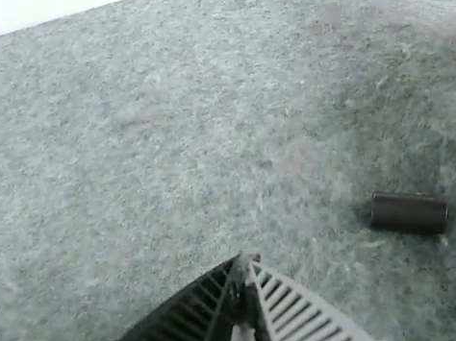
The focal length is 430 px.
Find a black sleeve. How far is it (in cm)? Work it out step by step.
Position in the image: (410, 212)
Endpoints: (372, 208), (446, 216)
Apparent span = √((446 − 372)² + (216 − 208)²) = 74 px
True span ≈ 3.4 cm
Depth = focal length × true span / apparent span = 430 × 3.4 / 74 = 19.8 cm
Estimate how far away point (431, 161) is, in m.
0.23
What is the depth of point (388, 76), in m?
0.28
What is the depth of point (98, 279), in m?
0.24
